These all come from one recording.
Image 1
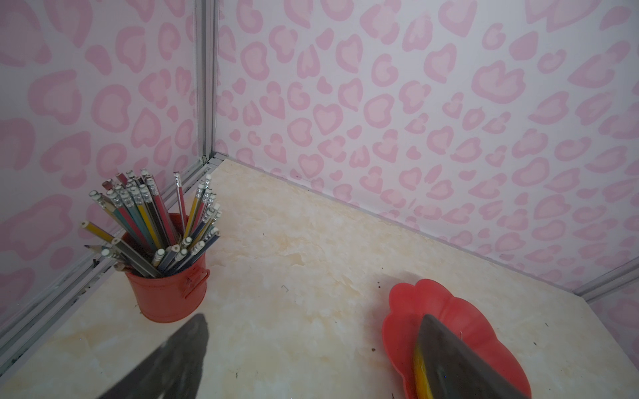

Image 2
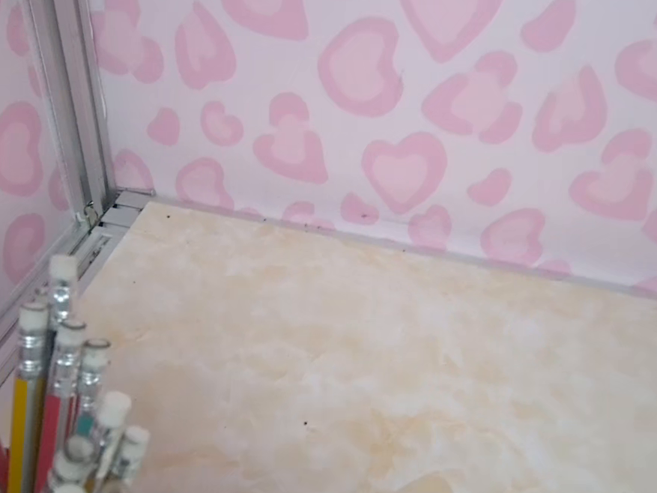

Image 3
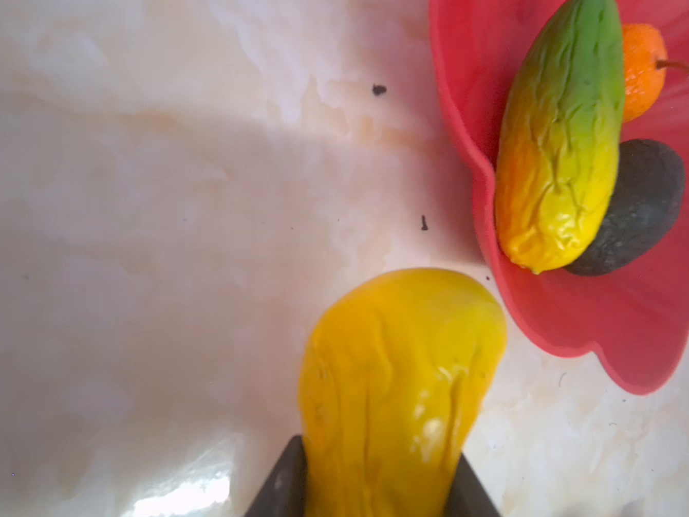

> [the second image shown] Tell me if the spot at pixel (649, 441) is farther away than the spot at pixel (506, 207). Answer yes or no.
No.
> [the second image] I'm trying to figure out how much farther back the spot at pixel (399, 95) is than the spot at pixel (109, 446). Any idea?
By about 32.0 cm.
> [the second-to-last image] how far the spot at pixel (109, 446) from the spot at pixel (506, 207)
Roughly 42.2 cm.
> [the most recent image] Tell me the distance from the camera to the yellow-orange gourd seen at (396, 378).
About 7.3 cm.
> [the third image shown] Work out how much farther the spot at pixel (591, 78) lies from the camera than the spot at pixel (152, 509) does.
by 2.4 cm
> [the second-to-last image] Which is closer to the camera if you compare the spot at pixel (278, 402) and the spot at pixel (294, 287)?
The spot at pixel (278, 402) is closer to the camera.
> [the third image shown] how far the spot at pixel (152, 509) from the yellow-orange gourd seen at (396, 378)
10.1 cm
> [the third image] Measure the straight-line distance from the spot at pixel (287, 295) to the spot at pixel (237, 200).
Straight line: 3.8 cm.
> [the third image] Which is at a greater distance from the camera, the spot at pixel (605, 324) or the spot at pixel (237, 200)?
That would be the spot at pixel (605, 324).
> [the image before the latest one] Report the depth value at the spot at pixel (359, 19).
40.2 cm.
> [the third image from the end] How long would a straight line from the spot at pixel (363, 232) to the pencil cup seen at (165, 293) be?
Close to 43.7 cm.
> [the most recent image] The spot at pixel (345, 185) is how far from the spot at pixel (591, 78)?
Straight line: 11.6 cm.
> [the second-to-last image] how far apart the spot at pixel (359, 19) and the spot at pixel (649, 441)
The distance is about 34.8 cm.
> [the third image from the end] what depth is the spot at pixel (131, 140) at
Estimated at 41.0 cm.
